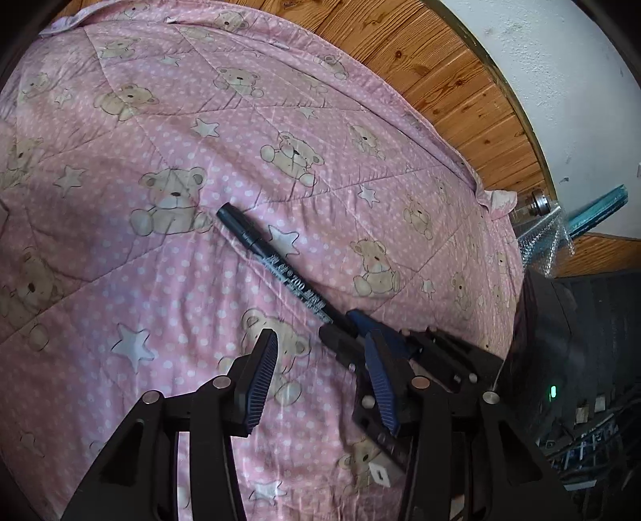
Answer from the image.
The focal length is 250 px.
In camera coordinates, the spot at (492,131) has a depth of 0.346 m.
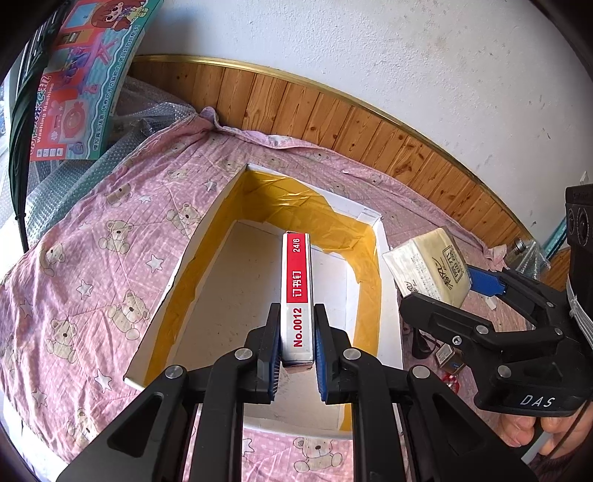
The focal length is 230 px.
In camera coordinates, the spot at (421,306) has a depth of 0.102 m.
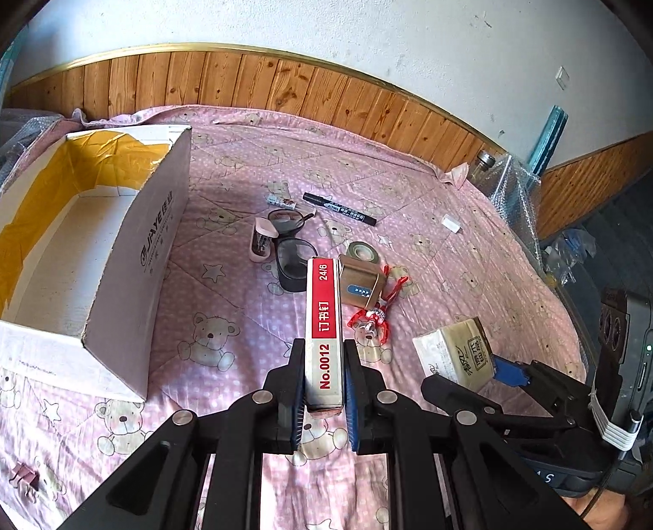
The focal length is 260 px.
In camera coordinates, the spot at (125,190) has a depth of 0.306 m.
